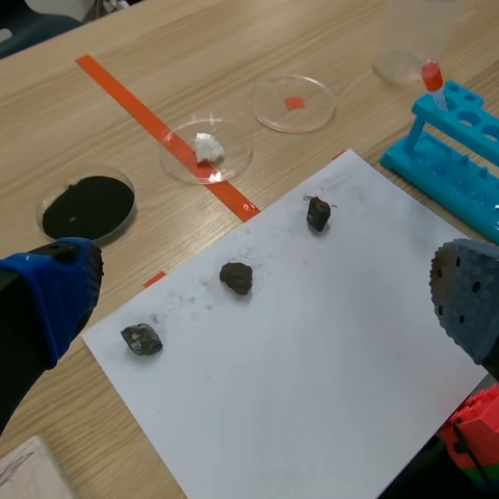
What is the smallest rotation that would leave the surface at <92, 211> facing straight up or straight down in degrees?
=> 2
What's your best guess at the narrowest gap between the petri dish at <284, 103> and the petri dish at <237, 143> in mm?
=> 26
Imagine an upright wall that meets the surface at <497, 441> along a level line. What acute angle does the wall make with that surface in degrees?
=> 6
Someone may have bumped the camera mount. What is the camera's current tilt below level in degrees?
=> 57
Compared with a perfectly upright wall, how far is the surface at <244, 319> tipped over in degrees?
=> 90
